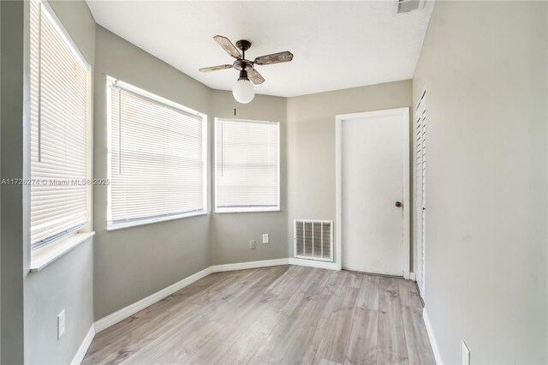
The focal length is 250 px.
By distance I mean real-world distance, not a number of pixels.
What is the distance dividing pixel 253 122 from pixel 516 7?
3130 millimetres

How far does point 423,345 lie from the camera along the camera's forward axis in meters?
1.89

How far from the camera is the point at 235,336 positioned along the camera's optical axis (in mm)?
2033

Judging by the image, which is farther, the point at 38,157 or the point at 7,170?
the point at 38,157

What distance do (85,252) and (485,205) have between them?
246 centimetres

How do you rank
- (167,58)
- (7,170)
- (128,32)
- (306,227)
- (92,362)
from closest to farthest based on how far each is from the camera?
1. (7,170)
2. (92,362)
3. (128,32)
4. (167,58)
5. (306,227)

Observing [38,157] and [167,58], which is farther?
[167,58]

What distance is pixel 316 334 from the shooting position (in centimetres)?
205

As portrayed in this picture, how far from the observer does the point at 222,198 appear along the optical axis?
359 centimetres

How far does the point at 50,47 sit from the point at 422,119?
2.94 m

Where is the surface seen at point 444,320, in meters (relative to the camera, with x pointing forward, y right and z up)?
(1.59, 1.09, -0.88)

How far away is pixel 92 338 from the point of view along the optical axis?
1.98m

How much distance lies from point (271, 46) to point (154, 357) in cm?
276

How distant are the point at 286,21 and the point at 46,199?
6.79ft

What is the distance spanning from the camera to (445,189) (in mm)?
1578

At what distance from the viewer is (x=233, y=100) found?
358 cm

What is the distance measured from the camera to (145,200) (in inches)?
101

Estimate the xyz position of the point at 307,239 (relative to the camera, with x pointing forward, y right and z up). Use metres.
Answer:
(3.73, 0.51, -0.85)

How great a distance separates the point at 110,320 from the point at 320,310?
6.24ft

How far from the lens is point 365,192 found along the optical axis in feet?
11.2

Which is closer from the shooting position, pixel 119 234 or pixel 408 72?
pixel 119 234

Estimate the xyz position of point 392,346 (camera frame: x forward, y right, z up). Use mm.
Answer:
(1893, 902, -1247)

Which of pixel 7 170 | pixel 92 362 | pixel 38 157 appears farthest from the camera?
pixel 92 362
